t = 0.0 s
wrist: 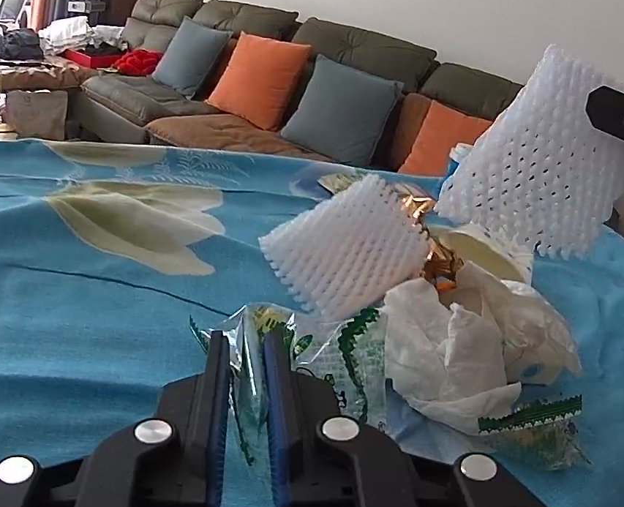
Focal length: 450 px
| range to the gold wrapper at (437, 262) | 235 mm |
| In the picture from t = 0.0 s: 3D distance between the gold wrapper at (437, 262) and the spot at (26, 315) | 219 mm |
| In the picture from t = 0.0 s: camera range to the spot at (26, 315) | 198 mm |
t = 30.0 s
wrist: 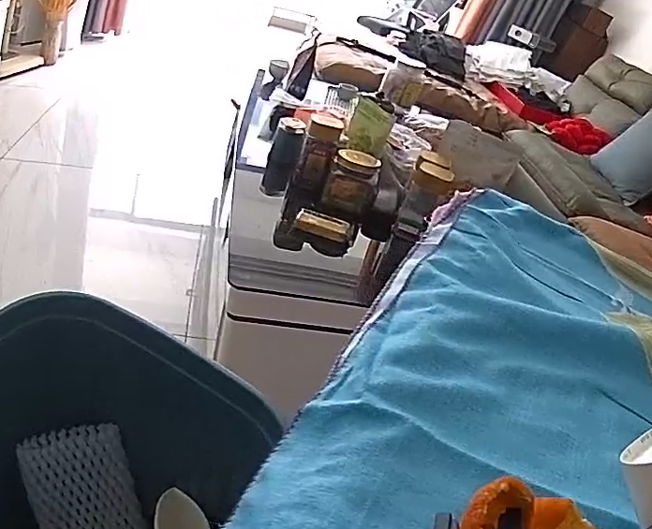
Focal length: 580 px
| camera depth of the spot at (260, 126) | 1375 mm |
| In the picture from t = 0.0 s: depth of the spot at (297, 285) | 267 mm |
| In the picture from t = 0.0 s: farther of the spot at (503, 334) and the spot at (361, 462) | the spot at (503, 334) |
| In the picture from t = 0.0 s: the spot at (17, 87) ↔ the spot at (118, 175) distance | 1917 mm |
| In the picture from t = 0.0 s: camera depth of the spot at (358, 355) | 218 mm |
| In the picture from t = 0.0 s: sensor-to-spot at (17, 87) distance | 1678 mm |
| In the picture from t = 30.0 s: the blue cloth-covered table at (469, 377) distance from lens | 253 mm |
